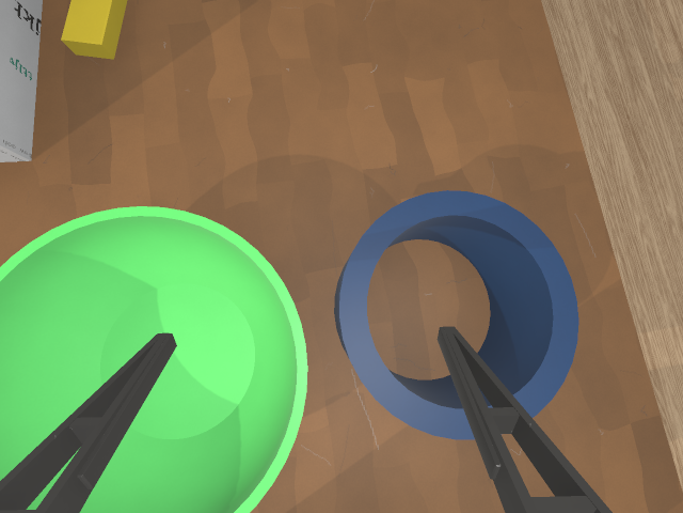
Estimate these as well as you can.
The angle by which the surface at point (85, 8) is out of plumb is 90 deg.
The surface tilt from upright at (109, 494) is 35 deg.
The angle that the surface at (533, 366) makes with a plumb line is 1 deg.
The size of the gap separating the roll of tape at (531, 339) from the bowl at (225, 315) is 1.4 cm.
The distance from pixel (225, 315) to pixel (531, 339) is 14.3 cm.
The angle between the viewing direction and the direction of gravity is 10 deg.
